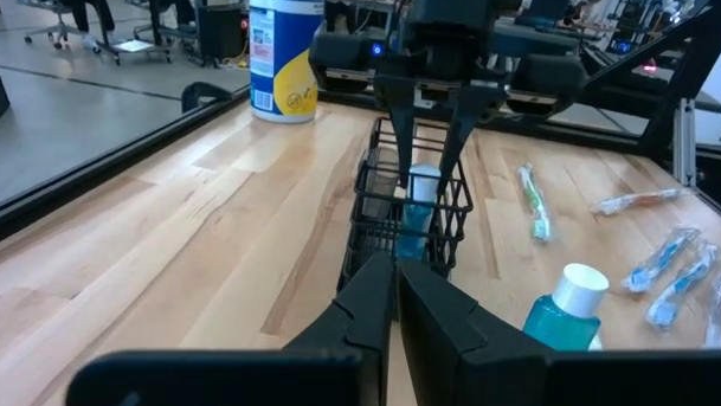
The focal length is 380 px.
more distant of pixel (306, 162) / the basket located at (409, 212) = pixel (306, 162)
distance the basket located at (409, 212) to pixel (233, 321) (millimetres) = 149
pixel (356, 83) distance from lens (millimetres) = 292
